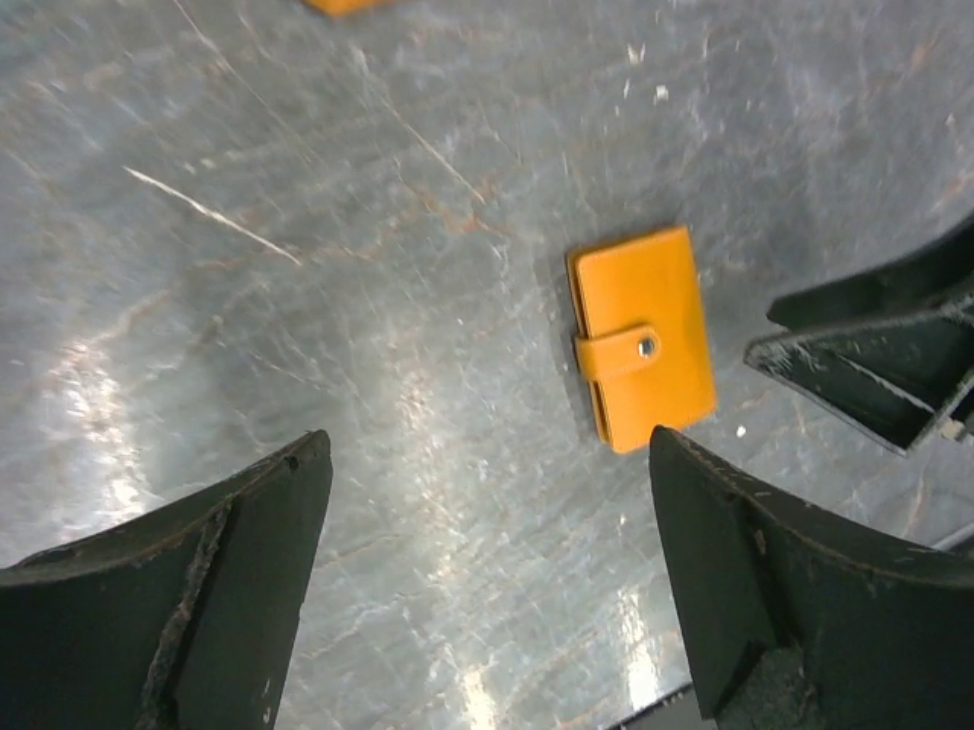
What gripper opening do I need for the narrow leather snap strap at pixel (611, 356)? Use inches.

Around 0.8in

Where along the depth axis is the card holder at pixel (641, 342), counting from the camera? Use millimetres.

Around 299mm

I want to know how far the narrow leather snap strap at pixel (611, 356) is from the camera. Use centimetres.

Around 29.4cm

